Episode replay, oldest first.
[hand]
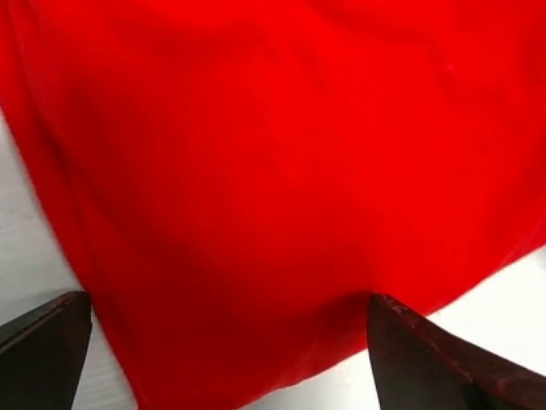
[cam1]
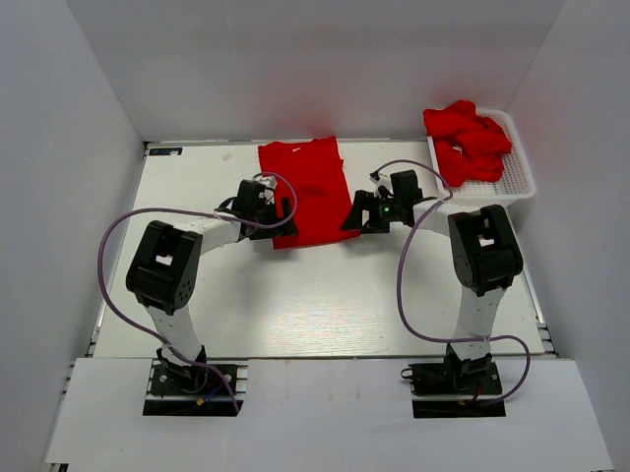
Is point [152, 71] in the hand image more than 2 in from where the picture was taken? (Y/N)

Y.

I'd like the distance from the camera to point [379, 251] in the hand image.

About 7.2 in.

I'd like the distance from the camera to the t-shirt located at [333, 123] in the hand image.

About 6.6 in.

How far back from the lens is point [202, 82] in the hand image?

About 5.7 in.

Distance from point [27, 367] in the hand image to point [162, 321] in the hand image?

About 2.0 in.

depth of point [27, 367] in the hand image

About 4.1 in.

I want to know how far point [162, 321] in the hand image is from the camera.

About 6.0 in.

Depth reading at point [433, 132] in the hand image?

About 7.4 in.

